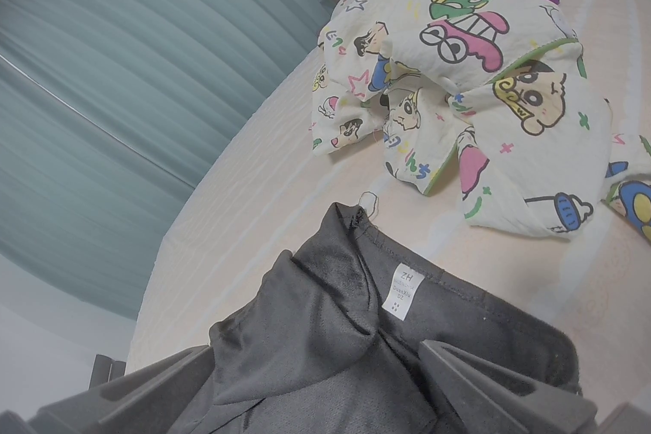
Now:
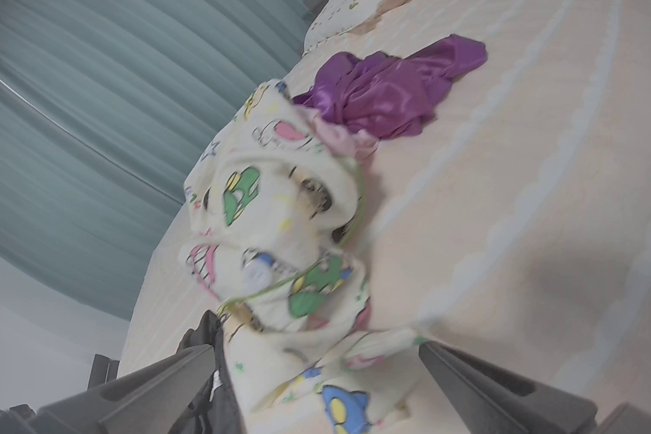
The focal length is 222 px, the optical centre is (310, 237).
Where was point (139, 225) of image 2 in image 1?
[149, 213]
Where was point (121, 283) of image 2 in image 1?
[128, 279]
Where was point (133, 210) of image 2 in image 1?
[143, 197]
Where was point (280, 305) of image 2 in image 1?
[574, 66]
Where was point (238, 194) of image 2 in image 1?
[453, 5]
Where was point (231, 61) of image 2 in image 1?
[252, 41]
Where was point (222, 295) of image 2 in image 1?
[511, 50]
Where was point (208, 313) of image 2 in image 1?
[337, 208]
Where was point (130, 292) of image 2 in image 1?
[137, 288]
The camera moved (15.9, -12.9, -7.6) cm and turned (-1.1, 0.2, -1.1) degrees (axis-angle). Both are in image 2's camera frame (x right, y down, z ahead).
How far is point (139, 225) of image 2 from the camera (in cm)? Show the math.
Match in image 1: (149, 213)
Lens distortion: too large to triangulate
Depth ≈ 150.8 cm
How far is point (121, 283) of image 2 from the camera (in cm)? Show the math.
Match in image 1: (128, 279)
Lens distortion: too large to triangulate
Depth ≈ 172.2 cm
